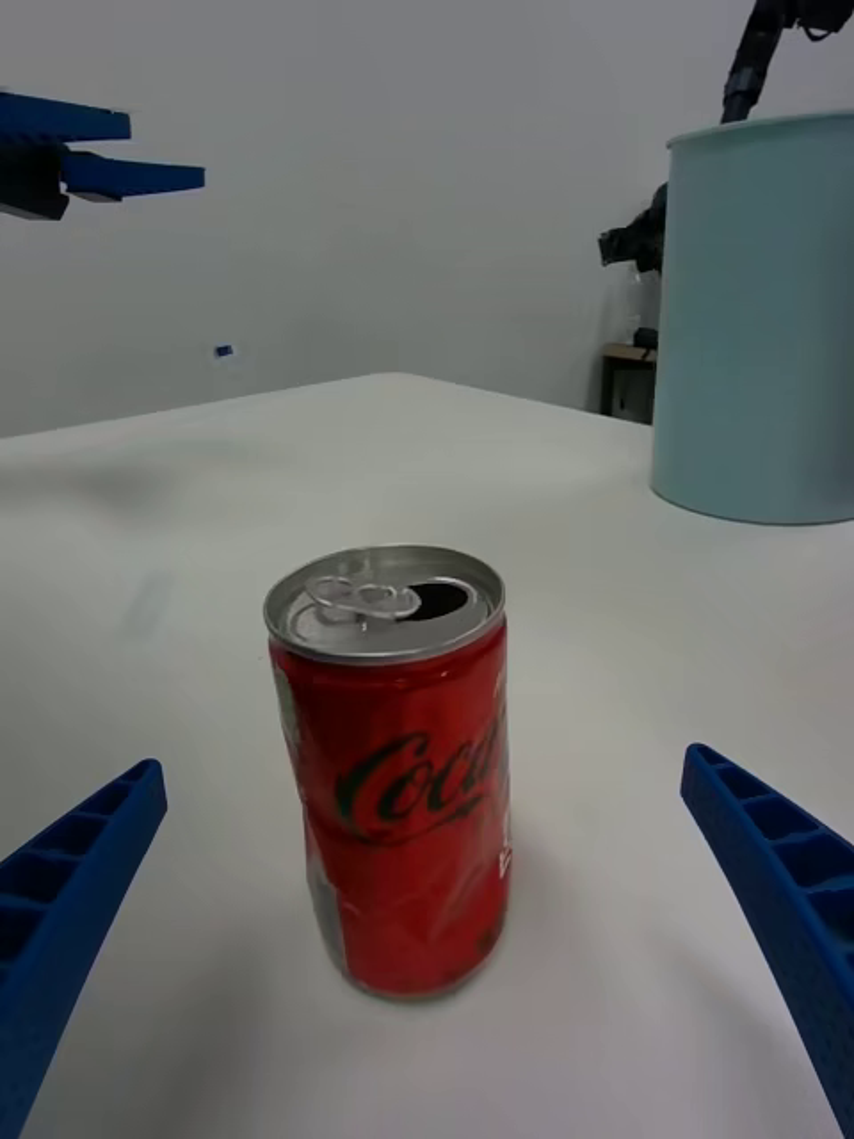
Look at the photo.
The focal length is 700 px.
the can max extent (centimeters): 11.1
the can depth (centimeters): 13.9
the can physical width (centimeters): 5.0
